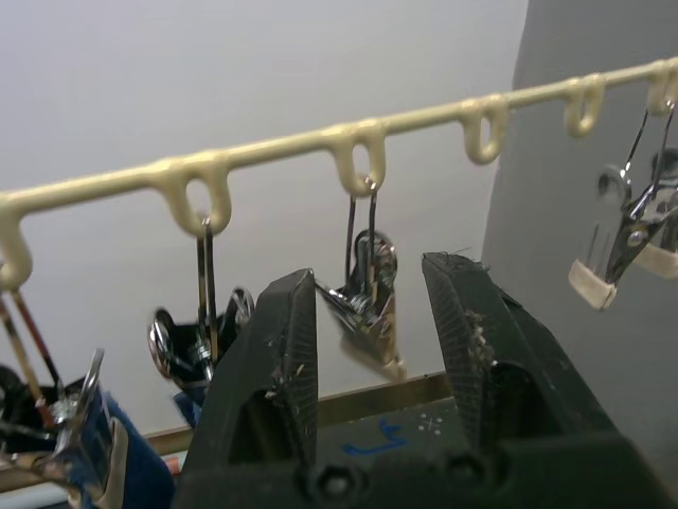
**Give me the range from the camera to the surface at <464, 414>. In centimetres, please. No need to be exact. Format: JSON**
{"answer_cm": 8}

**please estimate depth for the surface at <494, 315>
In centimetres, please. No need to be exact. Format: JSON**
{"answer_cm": 7}

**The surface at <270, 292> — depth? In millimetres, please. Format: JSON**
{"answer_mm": 92}

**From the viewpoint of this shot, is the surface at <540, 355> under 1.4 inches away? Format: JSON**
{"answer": false}

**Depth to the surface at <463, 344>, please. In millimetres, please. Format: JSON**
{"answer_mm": 74}

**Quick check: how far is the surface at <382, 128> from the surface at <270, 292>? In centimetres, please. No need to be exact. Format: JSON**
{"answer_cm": 6}

